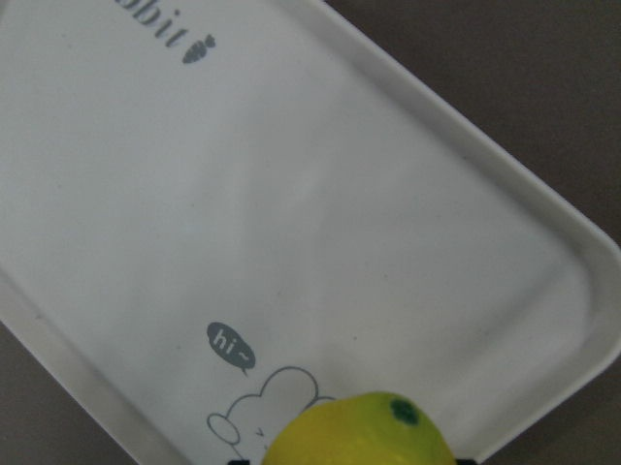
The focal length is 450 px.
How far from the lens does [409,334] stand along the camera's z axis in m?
0.182

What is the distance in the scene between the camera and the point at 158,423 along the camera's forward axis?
233 mm

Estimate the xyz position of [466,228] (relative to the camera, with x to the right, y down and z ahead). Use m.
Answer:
(0.058, -0.001, 0.168)

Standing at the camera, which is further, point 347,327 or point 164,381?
point 164,381

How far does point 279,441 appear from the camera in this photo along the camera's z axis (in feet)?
0.475

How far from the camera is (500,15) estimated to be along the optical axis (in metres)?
0.154

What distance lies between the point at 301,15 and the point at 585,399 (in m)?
0.181

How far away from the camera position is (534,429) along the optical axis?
0.579 ft

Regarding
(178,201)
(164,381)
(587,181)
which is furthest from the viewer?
(164,381)

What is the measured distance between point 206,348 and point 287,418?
5.1cm

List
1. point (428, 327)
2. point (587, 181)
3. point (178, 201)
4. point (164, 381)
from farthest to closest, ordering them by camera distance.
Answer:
1. point (164, 381)
2. point (178, 201)
3. point (428, 327)
4. point (587, 181)

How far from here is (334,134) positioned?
0.177m

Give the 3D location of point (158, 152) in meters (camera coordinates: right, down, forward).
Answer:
(-0.069, -0.036, 0.203)

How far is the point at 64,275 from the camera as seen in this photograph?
9.20 inches

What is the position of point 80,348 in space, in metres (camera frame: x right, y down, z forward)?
(-0.124, 0.063, 0.240)

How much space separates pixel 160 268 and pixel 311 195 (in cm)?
8.5

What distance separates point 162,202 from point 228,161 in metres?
0.040

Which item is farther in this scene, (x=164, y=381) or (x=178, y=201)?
(x=164, y=381)

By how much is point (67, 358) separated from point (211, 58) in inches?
6.88

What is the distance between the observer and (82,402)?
0.771ft

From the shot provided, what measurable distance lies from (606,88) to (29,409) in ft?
1.069

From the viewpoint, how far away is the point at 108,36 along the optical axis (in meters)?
0.200

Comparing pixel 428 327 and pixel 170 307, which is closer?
pixel 428 327
